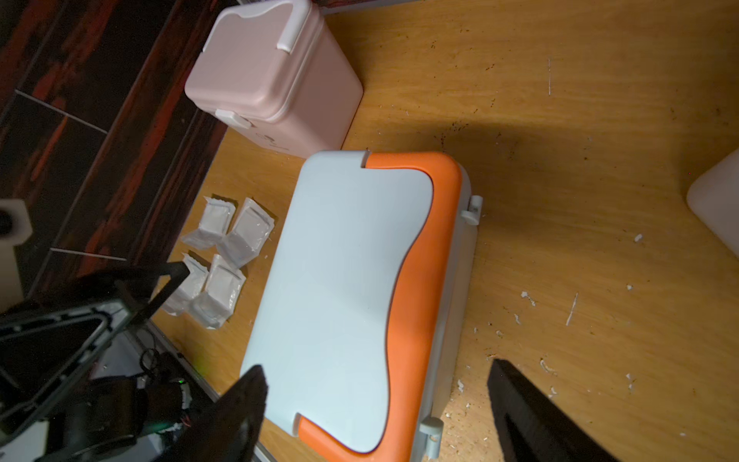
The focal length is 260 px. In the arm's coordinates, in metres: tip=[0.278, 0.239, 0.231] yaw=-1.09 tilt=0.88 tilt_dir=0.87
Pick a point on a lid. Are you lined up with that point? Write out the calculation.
Lid: at (345, 324)
Where the gripper would land if it went straight down: (429, 355)
Error right in the image ≈ -0.057 m
Error up in the image ≈ 0.017 m
Image right, in the arm's axes = (cos(yaw), sin(yaw)) = (cos(-1.09), sin(-1.09)) = (0.462, -0.887)
Image up, in the arm's axes = (-sin(yaw), cos(yaw)) = (0.887, 0.462)
Move = error right × image right + error up × image up = -0.057 × (0.462, -0.887) + 0.017 × (0.887, 0.462) = (-0.011, 0.058) m
Goal = tip + move = (0.278, 0.239) + (-0.011, 0.058) = (0.267, 0.297) m
Distance to move = √((-0.011)² + 0.058²) = 0.059 m
Lined up (within 0.02 m)? 0.059 ≥ 0.02, so no
